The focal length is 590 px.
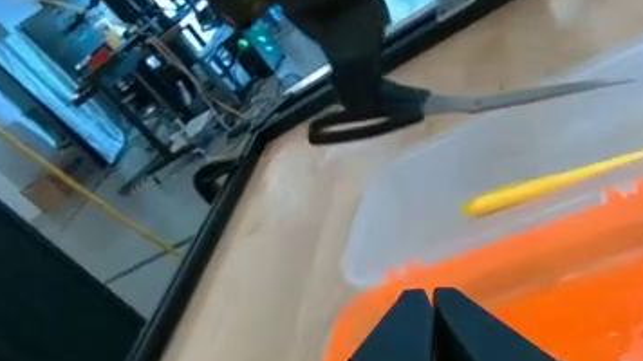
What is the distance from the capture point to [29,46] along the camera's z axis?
477.5 cm

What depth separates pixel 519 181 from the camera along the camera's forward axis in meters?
0.385

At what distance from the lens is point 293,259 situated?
517mm

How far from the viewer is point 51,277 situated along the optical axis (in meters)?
2.505

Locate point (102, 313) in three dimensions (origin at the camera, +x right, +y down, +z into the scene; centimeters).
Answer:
(-95.7, 58.6, 263.6)

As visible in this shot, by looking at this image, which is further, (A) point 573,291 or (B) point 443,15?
(B) point 443,15

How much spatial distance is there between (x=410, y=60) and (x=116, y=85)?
416.0 centimetres

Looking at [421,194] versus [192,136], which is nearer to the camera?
[421,194]

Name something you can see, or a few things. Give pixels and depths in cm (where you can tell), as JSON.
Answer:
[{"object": "blades", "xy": [539, 94], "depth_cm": 44.6}, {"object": "small black-handled scissors", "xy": [461, 103]}]

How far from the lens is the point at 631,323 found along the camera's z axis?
0.821 ft

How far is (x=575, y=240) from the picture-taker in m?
0.298

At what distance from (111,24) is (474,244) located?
4.813 metres

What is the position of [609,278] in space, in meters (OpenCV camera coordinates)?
(0.143, 0.049, 0.276)

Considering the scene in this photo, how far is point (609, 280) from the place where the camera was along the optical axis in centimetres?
27.6

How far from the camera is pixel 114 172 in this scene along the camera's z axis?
195.25 inches

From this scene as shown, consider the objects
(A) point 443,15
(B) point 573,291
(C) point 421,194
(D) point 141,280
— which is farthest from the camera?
(D) point 141,280

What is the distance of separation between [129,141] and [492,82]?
15.560 feet

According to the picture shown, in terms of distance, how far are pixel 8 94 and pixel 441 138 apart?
504.0cm
